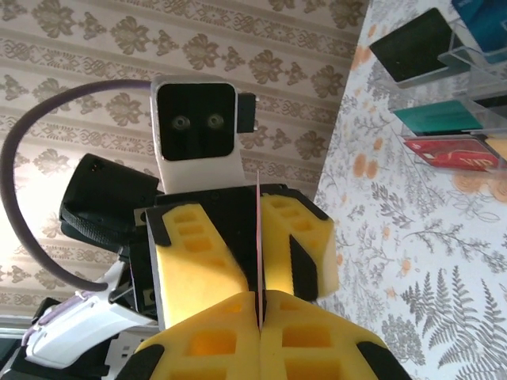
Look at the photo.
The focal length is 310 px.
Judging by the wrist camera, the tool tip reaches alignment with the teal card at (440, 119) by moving up.
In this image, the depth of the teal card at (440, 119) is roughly 274 mm.
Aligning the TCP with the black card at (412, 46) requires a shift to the right.
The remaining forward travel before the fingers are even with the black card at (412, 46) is 212 mm.
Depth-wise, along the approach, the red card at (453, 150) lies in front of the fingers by 190 mm.
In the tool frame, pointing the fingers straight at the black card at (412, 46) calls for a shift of 131 mm to the right and 72 mm up.
